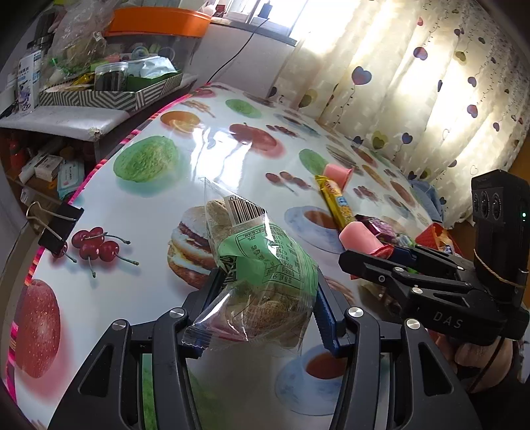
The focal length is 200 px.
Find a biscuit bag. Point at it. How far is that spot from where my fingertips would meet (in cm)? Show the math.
Where the fingertips would meet: pixel (263, 275), depth ≈ 13.1 cm
Biscuit bag: pixel (265, 299), depth ≈ 7.2 cm
Ahead = object depth − fingertip depth = 7.2 − 13.1 = -5.9 cm
Right of the fingertips ≈ 0.1 cm
Down from the fingertips ≈ -0.6 cm
Total distance = √(ahead² + right² + down²) = √((-5.9)² + 0.1² + (-0.6)²) = 5.9 cm
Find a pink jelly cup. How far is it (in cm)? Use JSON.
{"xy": [337, 173], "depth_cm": 29.1}
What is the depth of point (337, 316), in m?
0.074
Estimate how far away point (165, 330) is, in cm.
6.2
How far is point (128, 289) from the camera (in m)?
0.115
